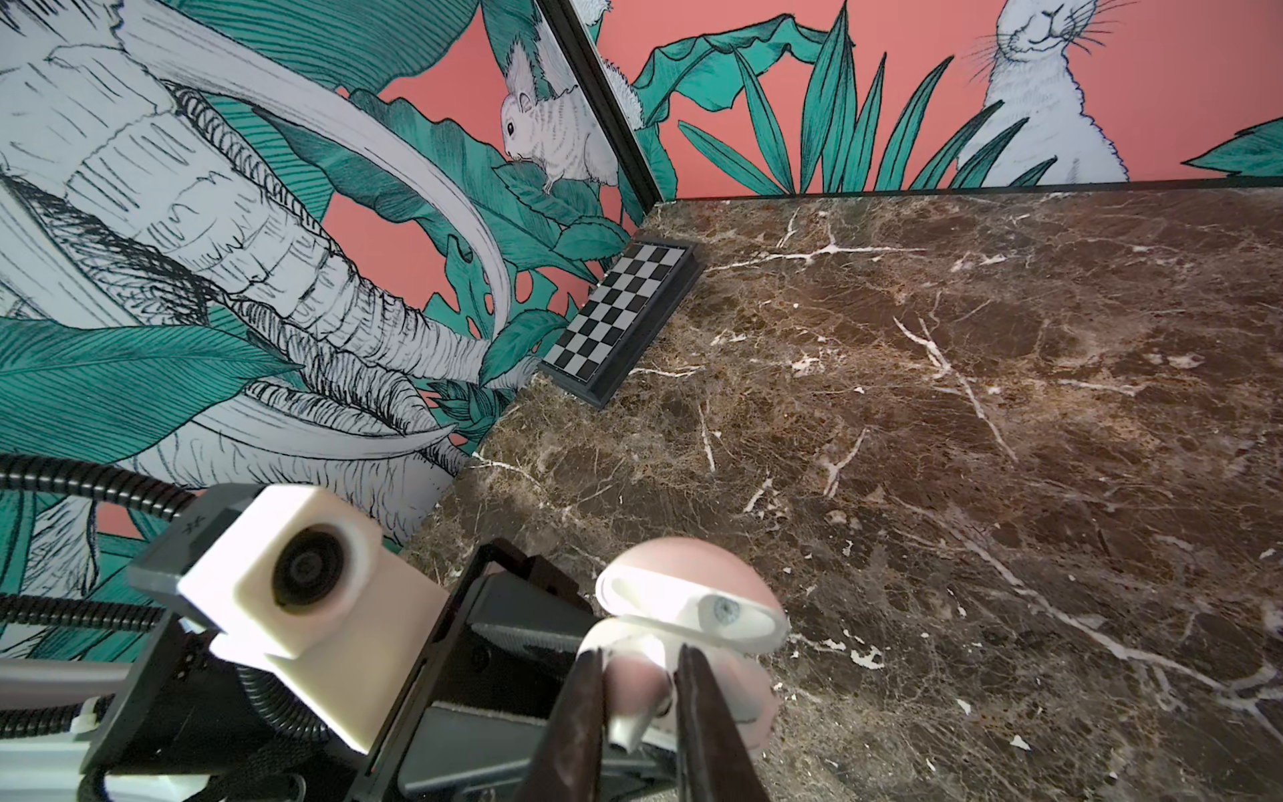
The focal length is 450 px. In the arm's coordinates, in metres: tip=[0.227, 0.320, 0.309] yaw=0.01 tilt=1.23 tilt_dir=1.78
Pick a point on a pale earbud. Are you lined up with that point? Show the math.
Pale earbud: at (643, 693)
Spot straight below the gripper: (842, 776)
Gap right in the image ≈ 0.000 m
Gap up in the image ≈ -0.003 m
Image right, in the arm's axes = (cos(yaw), sin(yaw)) = (cos(0.01), sin(0.01)) = (1.000, 0.010)
Image up, in the arm's axes = (-sin(yaw), cos(yaw)) = (-0.010, 1.000)
Move = gap right × image right + gap up × image up = 0.000 × (1.000, 0.010) + (-0.003) × (-0.010, 1.000) = (0.000, -0.003) m
Goal = tip + move = (0.227, 0.320) + (0.000, -0.003) = (0.227, 0.317) m
Length of the move = √(0.000² + (-0.003)²) = 0.003 m
Lined up (within 0.02 m)? 0.003 < 0.02, so yes
